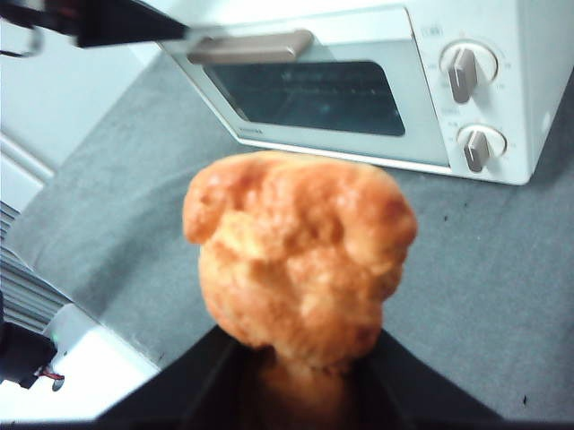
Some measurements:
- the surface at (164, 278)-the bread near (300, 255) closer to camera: bread near (300, 255)
